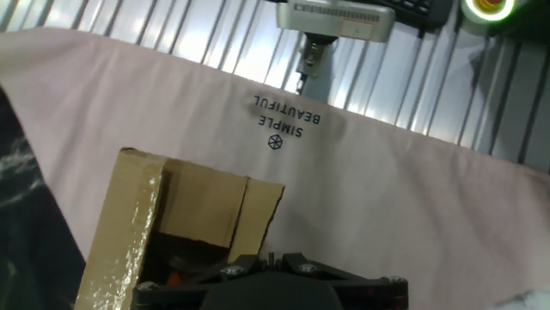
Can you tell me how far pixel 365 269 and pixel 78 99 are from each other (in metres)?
0.39

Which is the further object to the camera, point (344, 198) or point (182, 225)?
point (344, 198)

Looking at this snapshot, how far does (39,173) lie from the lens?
448 mm

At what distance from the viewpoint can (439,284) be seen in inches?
17.71

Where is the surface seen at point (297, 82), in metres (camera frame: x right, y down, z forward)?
(0.025, -0.084, 0.474)

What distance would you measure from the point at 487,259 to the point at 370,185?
15.9 cm

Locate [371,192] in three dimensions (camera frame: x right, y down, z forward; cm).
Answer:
(11.1, 4.8, 45.8)

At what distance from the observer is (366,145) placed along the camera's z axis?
1.519ft

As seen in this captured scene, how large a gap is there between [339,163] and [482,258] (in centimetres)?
19.9

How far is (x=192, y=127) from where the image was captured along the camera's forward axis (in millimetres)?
460

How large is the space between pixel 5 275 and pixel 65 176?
0.418 feet

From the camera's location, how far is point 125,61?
1.521 feet

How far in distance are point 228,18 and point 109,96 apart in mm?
170

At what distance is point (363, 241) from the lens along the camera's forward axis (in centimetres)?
45.2

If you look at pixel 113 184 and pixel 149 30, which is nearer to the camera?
pixel 113 184

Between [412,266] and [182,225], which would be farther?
[412,266]

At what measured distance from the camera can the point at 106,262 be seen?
0.30 meters

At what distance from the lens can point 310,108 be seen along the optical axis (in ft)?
1.53

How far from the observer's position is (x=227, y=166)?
17.97 inches

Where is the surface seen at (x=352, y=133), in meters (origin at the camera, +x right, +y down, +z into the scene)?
(0.090, -0.021, 0.464)

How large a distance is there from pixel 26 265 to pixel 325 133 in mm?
371
